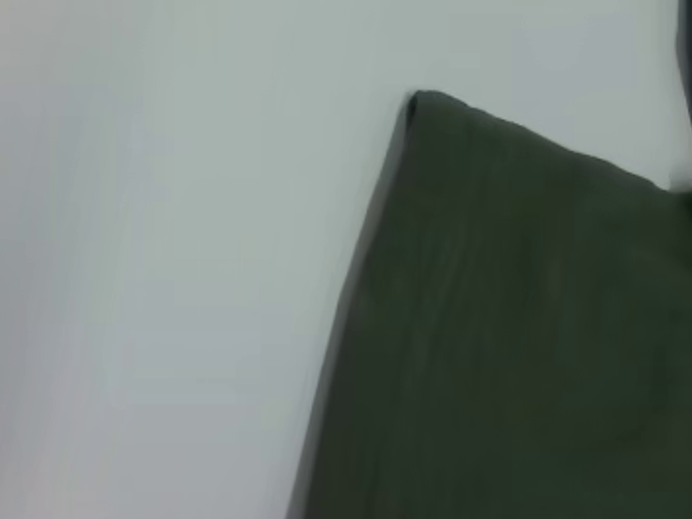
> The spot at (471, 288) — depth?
Approximately 26.0 cm.
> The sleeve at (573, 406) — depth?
Approximately 25.9 cm.
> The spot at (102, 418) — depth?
Approximately 20.7 cm.
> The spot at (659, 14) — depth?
Approximately 33.7 cm.
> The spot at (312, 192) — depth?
Approximately 25.1 cm.
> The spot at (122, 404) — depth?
Approximately 21.0 cm.
